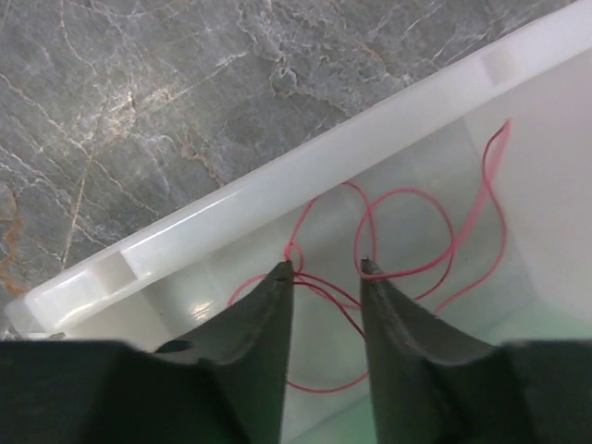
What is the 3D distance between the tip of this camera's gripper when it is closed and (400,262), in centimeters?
3.7

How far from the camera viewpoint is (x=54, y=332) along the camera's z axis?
0.084 metres

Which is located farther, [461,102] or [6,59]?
[6,59]

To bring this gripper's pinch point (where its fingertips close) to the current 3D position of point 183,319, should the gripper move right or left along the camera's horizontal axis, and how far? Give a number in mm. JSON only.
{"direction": "left", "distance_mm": 56}

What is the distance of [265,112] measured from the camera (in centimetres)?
15.5

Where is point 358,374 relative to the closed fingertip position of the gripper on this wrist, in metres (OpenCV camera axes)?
(0.016, 0.049, 0.024)

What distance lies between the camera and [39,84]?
0.487ft

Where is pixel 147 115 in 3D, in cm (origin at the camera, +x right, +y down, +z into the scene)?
(-5.4, -4.0, 15.2)

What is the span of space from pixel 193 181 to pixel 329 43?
0.075 meters

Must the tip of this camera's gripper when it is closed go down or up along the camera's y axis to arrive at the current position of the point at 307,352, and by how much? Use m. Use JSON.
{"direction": "down", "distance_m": 0.038}

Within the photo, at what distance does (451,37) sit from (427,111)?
9.7 centimetres

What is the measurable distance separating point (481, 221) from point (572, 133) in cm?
7.1

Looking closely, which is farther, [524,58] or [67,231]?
[67,231]

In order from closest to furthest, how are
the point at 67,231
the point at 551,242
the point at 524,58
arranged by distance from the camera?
the point at 524,58
the point at 551,242
the point at 67,231

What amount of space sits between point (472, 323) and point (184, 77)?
15.6cm

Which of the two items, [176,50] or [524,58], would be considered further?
[176,50]

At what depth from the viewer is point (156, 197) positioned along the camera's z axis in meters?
0.157

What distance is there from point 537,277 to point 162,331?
6.19 inches

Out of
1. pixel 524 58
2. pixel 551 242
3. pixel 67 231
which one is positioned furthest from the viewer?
pixel 67 231

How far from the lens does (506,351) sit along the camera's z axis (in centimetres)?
3.2

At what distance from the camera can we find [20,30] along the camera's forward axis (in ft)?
0.477

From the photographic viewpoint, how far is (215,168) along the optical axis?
0.157m

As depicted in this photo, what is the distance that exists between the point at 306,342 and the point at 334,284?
0.028m

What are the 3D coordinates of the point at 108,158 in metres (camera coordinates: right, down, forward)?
(-0.069, -0.023, 0.154)

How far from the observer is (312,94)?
6.11 inches

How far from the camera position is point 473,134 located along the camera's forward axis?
15.3cm

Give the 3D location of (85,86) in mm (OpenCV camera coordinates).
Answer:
(-75, -49, 150)
